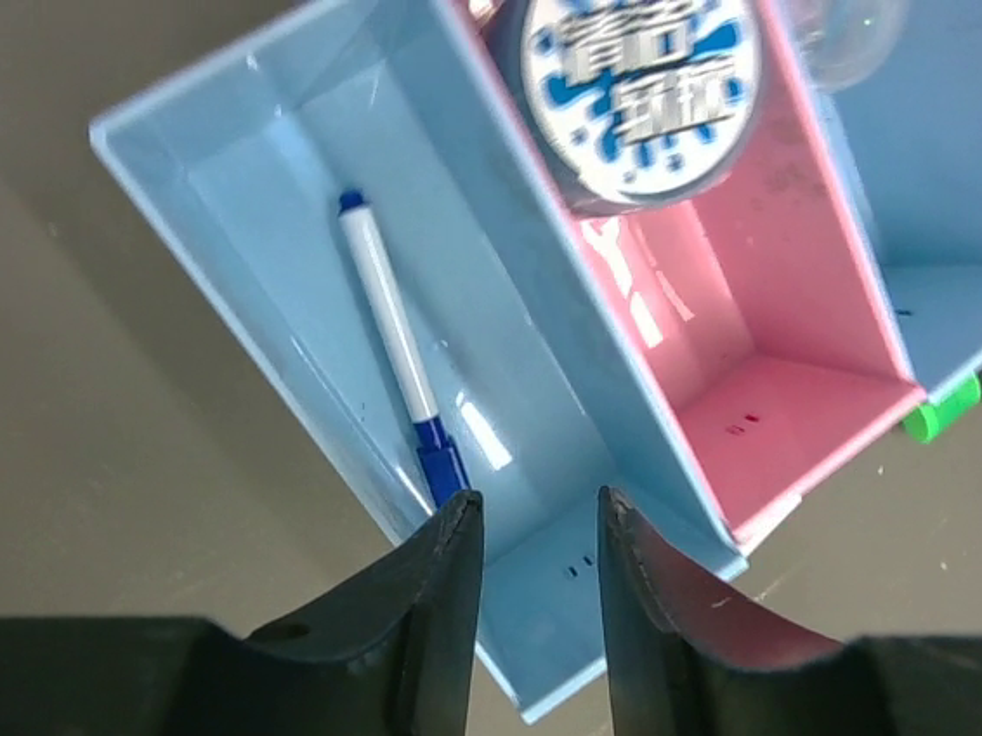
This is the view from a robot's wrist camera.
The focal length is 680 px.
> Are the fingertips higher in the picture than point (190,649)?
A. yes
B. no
A. yes
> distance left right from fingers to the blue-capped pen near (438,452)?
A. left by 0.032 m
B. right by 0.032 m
A. left by 0.032 m
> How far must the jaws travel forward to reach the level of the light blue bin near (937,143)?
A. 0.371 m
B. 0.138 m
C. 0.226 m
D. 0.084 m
B. 0.138 m
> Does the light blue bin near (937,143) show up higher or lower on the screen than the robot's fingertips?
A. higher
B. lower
A. higher
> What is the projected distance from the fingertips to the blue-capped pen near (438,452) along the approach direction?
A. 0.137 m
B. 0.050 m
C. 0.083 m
B. 0.050 m
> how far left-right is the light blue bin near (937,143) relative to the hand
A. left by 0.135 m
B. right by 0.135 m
B. right by 0.135 m
